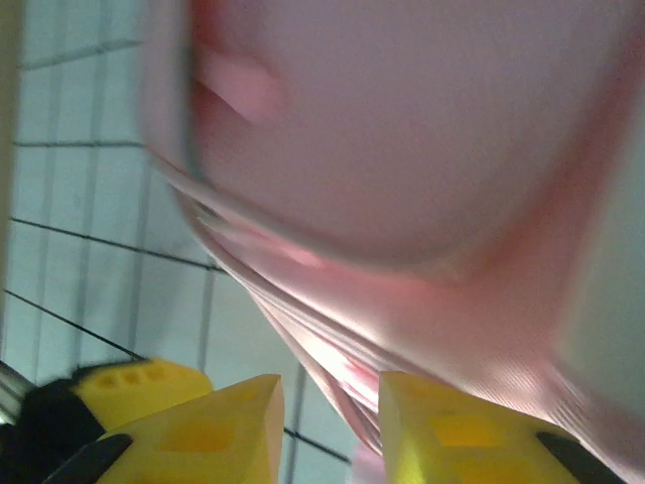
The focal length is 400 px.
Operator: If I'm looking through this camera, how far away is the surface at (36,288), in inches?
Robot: approximately 19.5 in
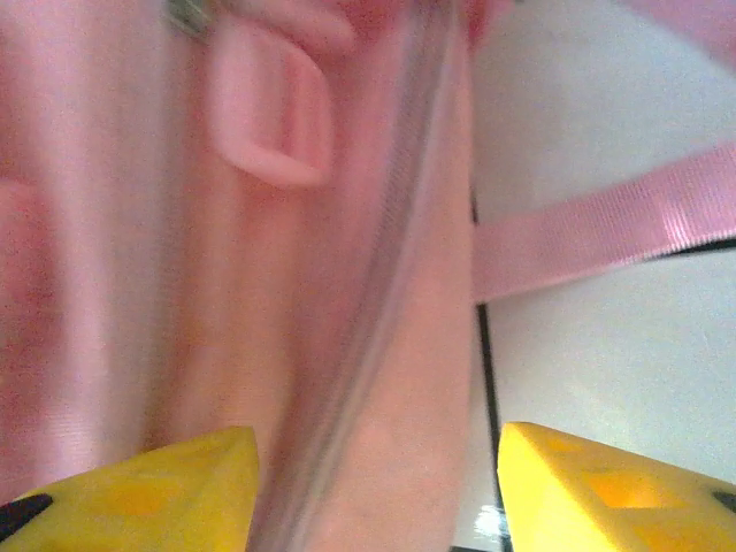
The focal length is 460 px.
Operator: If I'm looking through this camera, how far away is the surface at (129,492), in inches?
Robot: approximately 2.8 in
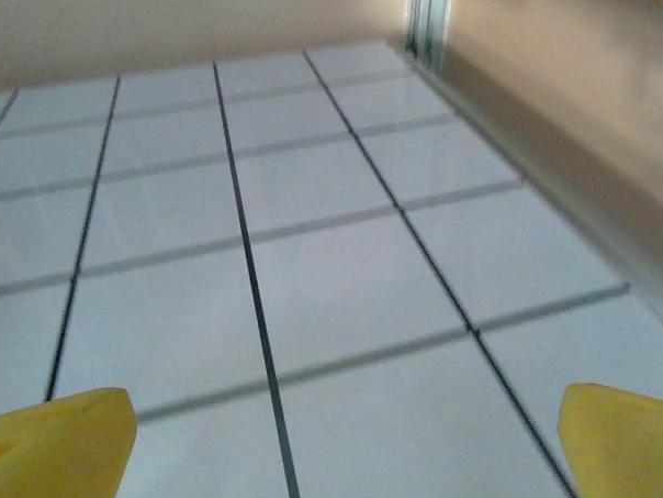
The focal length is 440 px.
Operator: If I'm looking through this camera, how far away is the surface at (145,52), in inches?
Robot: approximately 18.8 in
